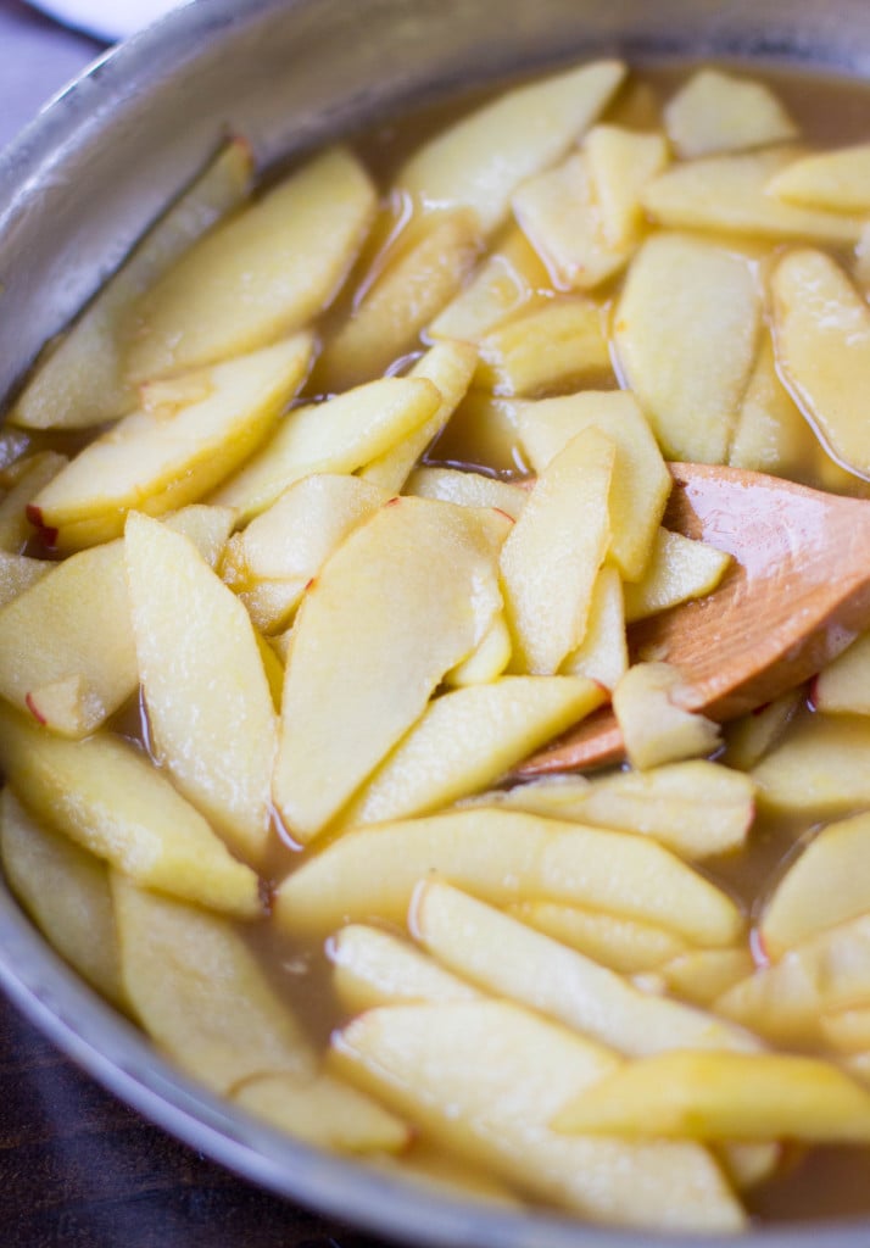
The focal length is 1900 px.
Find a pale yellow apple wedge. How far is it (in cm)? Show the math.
Position in the image: (503, 874)
Edge pixels: (290, 874), (739, 912)
Size in pixels = √((739 − 290)² + (912 − 874)²) = 451 px
Actual size ≈ 6.8 cm
Distance = focal length × actual size / size in pixels = 1900 × 6.8 / 451 = 28.6 cm
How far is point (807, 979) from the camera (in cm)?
27.5
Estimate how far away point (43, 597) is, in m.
0.311
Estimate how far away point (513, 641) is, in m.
0.309
